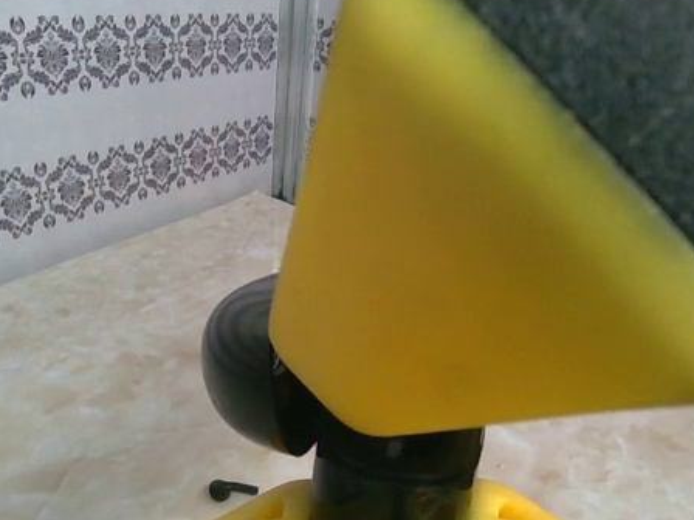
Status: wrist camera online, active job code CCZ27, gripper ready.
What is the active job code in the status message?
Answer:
The active job code is CCZ27.
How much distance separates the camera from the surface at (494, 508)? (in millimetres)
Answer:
78 millimeters.
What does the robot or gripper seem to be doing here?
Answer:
It seems to be holding up a yellow block with a dark, rough layer, which looks like a sponge.
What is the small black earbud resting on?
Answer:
The pale marbled surface
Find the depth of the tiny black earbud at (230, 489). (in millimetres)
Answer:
405 millimeters.
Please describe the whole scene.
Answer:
A large yellow block with a dark, rough layer fills much of the view, close to the camera, with black and yellow gripper parts below it. A small black earbud lies on a pale marbled surface. Behind it are light walls with bands of dark ornamental pattern.
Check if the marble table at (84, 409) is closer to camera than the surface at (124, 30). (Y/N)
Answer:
Y.
